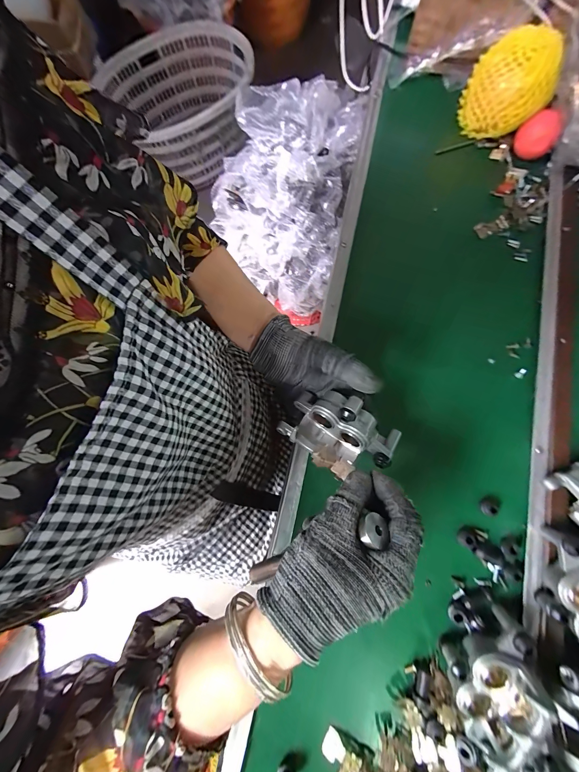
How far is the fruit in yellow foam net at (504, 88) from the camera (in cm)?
36.7
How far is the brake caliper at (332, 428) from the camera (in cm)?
27.1
